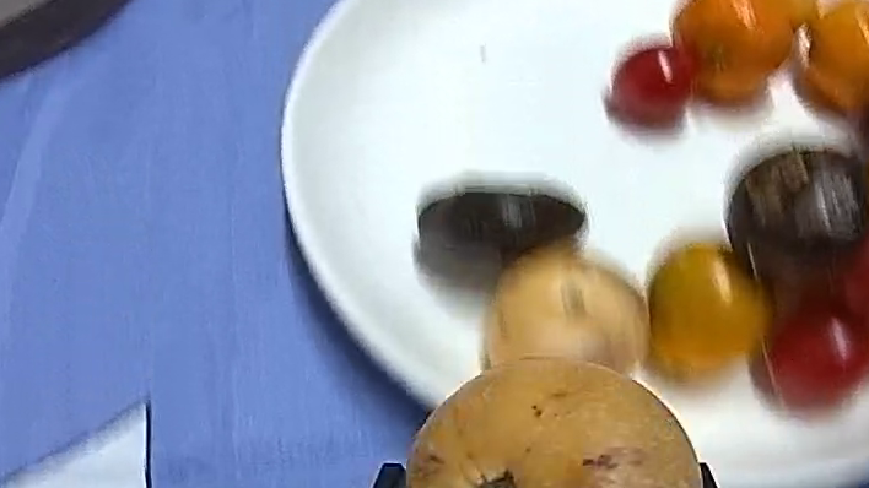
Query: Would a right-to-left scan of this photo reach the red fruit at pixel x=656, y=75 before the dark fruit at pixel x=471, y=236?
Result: yes
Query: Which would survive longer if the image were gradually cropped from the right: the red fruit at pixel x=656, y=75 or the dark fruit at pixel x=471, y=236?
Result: the dark fruit
